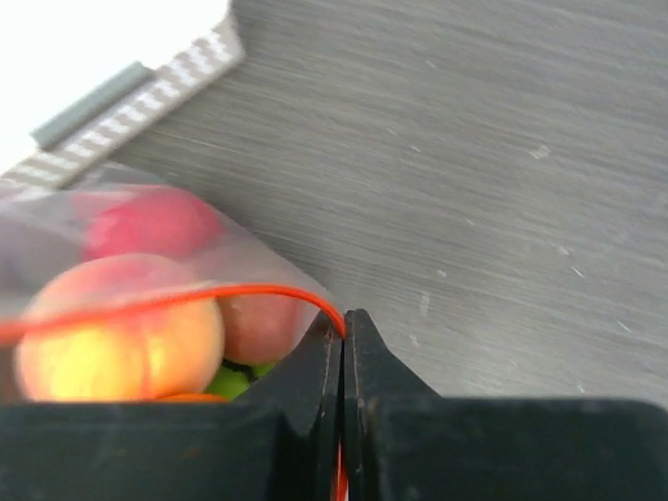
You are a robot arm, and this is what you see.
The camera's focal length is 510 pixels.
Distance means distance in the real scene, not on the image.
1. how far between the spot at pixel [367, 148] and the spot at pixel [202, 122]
Roughly 124 millimeters in a straight line.
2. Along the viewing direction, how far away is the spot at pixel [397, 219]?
It's roughly 367 millimeters from the lens.
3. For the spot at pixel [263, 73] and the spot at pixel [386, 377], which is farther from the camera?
Farther: the spot at pixel [263, 73]
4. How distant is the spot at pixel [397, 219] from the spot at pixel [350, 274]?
Best guess: 52 millimeters.
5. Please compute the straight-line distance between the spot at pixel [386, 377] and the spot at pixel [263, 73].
That's roughly 336 millimeters.
